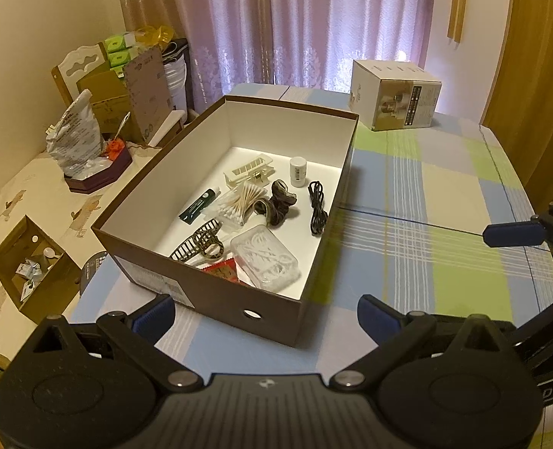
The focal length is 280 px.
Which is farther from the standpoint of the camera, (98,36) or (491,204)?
(98,36)

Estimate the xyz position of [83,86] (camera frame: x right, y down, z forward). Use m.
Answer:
(-0.839, -0.611, 0.922)

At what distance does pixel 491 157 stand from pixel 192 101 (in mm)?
1646

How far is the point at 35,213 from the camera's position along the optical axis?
86.4 centimetres

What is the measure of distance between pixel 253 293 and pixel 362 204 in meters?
0.29

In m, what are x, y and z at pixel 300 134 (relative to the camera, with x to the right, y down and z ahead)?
(0.043, -0.161, 0.489)

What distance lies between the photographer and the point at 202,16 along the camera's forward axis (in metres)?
1.20

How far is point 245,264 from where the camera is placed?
0.36 m

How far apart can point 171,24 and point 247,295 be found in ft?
5.62

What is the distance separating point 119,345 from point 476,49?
1.08m

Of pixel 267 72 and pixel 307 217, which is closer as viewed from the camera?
pixel 307 217

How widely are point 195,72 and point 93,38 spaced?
74.4cm

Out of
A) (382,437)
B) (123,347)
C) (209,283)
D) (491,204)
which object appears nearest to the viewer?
(382,437)

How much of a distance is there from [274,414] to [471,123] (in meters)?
0.91

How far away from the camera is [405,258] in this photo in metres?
0.39

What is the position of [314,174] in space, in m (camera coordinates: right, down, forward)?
(0.068, -0.090, 0.500)

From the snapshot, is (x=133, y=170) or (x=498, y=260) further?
(x=133, y=170)

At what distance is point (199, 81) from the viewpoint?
5.044 ft

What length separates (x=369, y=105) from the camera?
0.58m

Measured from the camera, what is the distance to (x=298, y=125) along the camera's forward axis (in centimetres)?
47.6

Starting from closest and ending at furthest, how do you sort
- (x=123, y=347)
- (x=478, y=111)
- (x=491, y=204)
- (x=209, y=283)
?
1. (x=123, y=347)
2. (x=209, y=283)
3. (x=491, y=204)
4. (x=478, y=111)

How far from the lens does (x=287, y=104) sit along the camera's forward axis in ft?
1.49

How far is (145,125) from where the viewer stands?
112.5 cm
